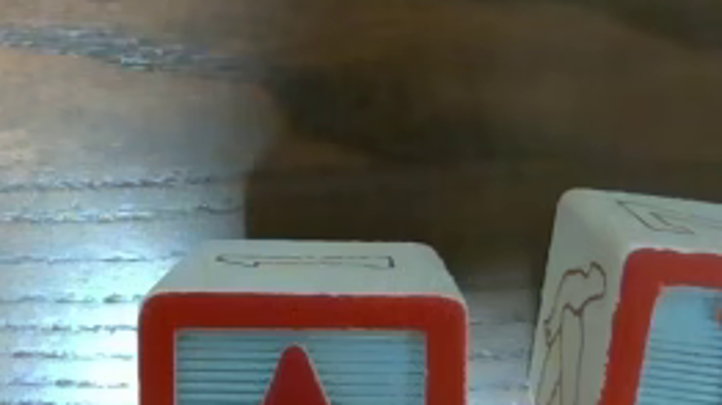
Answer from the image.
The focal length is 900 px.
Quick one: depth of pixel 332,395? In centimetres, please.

7.9 centimetres

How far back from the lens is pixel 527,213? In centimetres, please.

12.1 centimetres

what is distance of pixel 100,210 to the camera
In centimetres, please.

12.1 centimetres

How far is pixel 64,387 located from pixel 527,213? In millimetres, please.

70 millimetres

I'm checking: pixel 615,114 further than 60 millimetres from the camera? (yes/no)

yes

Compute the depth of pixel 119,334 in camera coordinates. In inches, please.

4.9 inches

